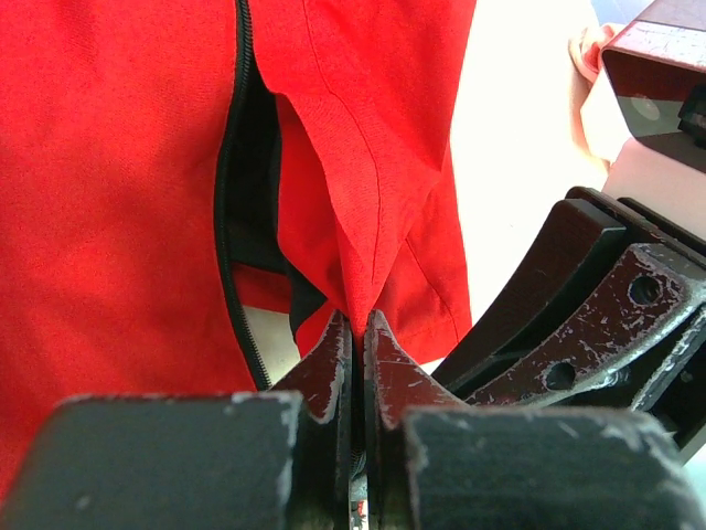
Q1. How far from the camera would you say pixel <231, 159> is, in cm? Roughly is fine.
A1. Approx. 19 centimeters.

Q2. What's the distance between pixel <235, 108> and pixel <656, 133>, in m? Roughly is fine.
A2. Approx. 0.15 meters.

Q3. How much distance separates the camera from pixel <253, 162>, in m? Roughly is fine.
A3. Approx. 0.20 meters.

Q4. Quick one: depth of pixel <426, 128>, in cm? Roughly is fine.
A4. Approx. 17 centimeters.

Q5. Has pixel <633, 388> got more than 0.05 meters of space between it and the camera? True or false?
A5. True.

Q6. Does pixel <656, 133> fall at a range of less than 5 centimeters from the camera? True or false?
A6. False.

